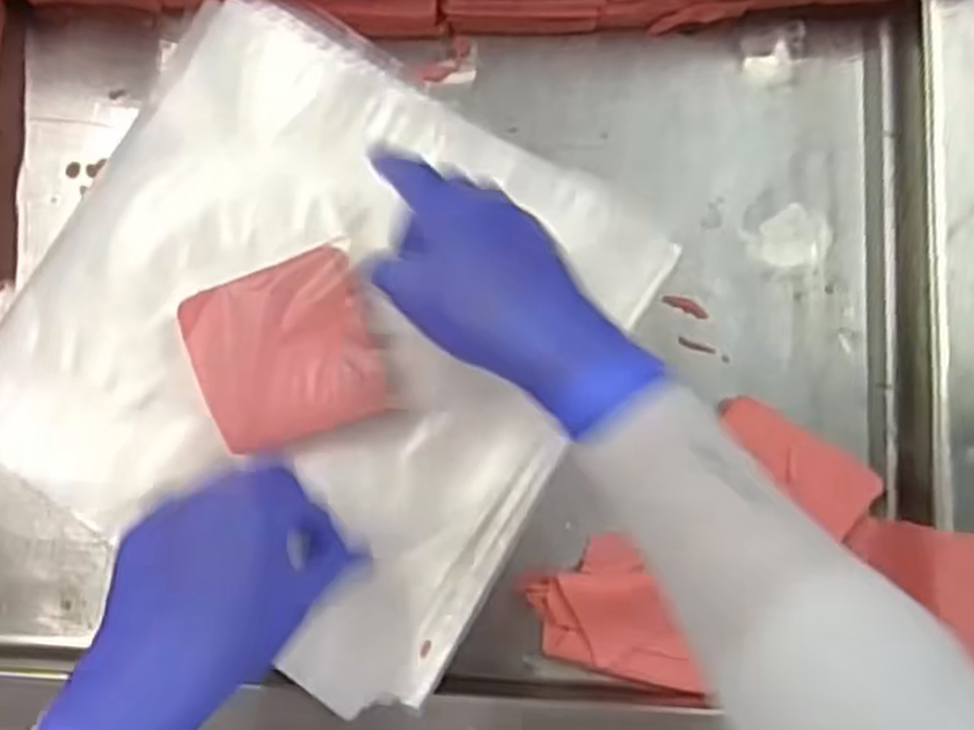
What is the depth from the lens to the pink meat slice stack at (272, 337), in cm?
49.4
